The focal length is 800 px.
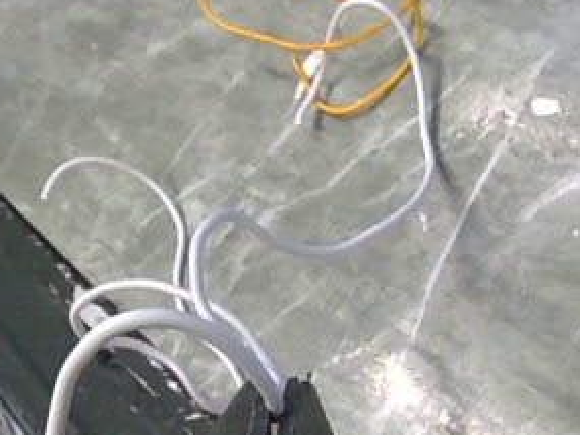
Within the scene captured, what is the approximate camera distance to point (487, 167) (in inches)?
9.12

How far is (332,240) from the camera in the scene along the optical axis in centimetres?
25.8

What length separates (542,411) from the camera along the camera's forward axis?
20.2 cm

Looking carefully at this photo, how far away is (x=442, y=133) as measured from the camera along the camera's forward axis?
0.801 feet

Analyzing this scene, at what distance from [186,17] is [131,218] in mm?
84

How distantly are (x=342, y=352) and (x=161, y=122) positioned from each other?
0.131 metres

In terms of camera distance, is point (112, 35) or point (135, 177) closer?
point (135, 177)

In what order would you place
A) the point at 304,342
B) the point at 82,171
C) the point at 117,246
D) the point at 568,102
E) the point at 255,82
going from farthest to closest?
1. the point at 82,171
2. the point at 117,246
3. the point at 255,82
4. the point at 304,342
5. the point at 568,102

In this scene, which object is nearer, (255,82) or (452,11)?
(452,11)

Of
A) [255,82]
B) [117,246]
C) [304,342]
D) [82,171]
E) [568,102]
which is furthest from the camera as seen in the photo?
[82,171]

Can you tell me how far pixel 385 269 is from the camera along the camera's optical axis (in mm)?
243

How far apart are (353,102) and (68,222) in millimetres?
143

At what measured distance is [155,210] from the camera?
312mm

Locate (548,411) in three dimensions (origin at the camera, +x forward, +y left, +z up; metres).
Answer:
(0.201, -0.067, -0.050)

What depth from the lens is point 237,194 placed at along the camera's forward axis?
0.288 metres

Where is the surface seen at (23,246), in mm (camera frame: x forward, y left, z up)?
(356, 118, -13)

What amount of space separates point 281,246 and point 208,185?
0.156ft

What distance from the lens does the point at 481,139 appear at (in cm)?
23.6

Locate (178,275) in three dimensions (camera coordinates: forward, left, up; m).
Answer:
(0.294, 0.041, -0.022)

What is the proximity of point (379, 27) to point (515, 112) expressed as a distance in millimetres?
62

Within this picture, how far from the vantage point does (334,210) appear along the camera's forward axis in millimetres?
261

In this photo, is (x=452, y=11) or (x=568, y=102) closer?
(x=568, y=102)

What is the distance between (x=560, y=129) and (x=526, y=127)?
0.033 feet
